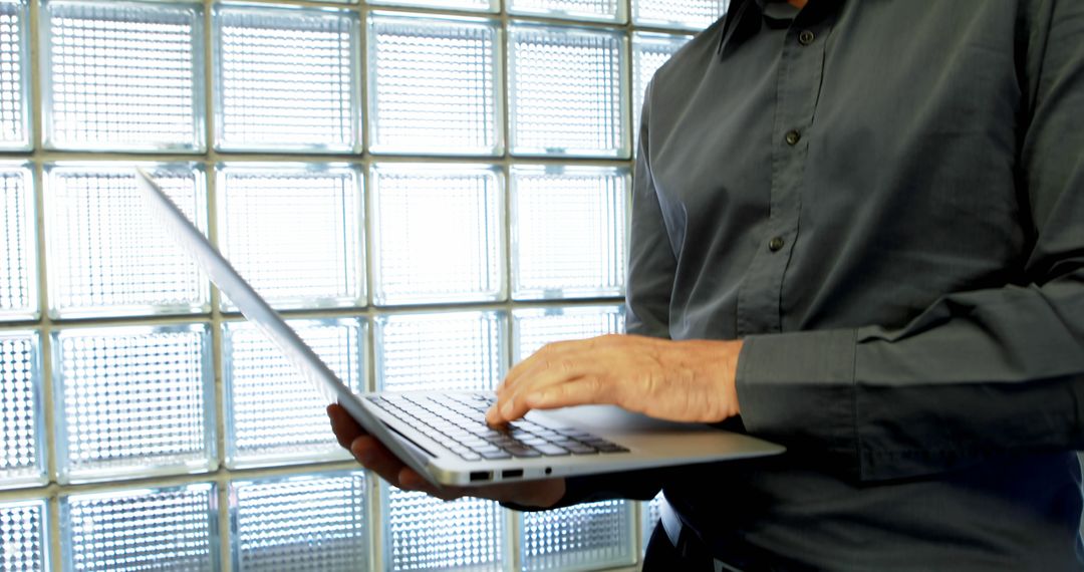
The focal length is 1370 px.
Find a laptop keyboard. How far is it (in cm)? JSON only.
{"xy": [483, 438], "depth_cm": 90.2}
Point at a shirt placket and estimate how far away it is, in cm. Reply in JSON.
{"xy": [785, 177], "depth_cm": 95.6}
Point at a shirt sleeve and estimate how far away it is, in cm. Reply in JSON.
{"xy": [647, 248], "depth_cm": 114.9}
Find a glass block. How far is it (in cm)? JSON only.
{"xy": [119, 242], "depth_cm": 162.5}
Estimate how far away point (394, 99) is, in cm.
175.7
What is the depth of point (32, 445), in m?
1.601
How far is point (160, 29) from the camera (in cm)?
163.2
